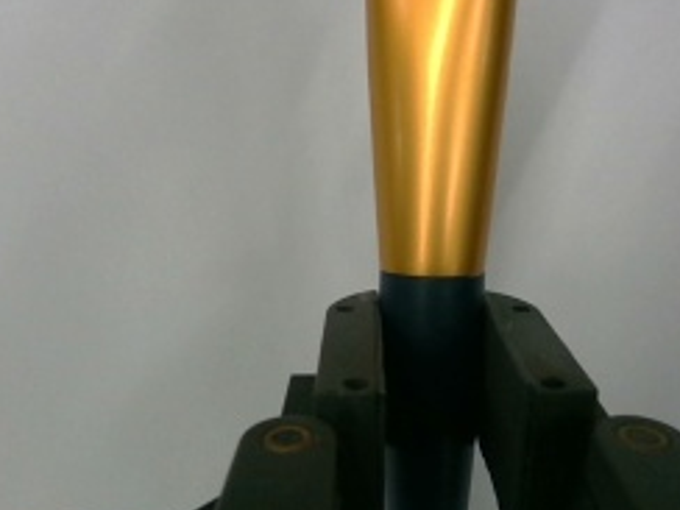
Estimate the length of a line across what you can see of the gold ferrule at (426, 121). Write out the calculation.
Physical span: about 1.8 cm
Edges: (372, 121), (500, 121)
Span in pixels = 500 - 372 = 128 px
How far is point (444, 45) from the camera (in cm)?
7.7
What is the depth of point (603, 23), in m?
0.152
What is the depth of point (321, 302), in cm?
15.1
